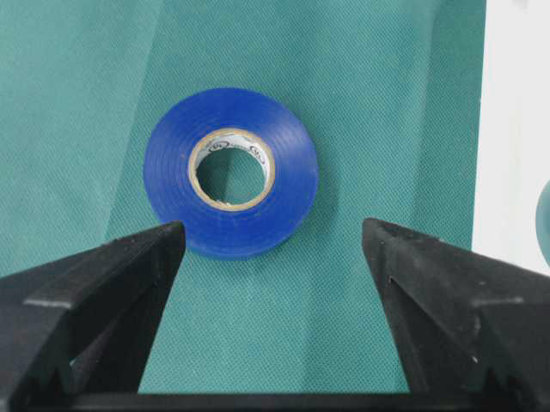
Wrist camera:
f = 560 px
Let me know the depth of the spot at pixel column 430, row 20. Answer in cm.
28.5
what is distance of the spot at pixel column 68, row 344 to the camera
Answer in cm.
8.9
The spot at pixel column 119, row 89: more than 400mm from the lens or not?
No
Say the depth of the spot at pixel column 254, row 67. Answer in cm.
26.9
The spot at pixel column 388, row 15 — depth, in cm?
28.4
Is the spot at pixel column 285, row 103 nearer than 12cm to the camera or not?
No
